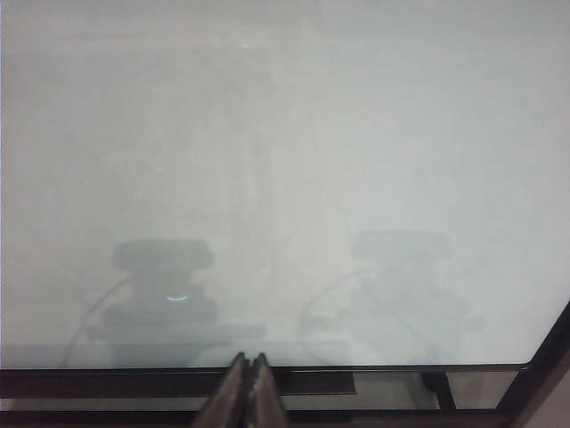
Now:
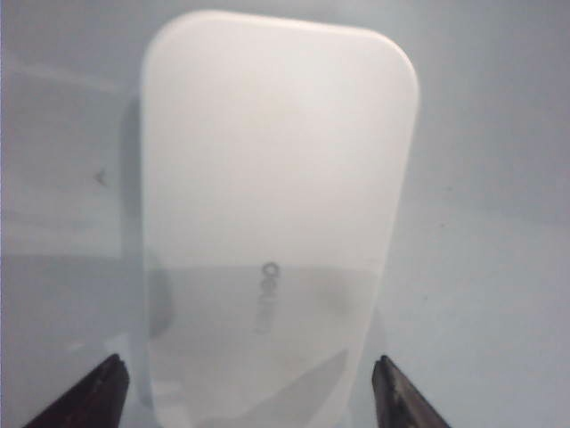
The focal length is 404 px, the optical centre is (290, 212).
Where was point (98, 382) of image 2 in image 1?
on the gripper
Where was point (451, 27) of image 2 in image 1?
out of view
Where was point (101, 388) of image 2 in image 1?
on the gripper
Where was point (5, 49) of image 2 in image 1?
out of view
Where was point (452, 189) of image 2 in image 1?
out of view
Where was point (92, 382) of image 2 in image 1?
on the gripper
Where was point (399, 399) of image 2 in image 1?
on the gripper
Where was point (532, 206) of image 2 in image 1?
out of view
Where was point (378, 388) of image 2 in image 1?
on the gripper
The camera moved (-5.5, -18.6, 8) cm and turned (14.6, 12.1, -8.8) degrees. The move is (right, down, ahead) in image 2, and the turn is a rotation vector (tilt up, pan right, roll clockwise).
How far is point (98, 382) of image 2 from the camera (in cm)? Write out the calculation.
In image 1: it moves with the camera, so can't triangulate
Estimated depth ~ 8.7 cm
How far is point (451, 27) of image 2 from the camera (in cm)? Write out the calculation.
In image 1: out of view, so can't triangulate
Estimated depth ~ 11.5 cm
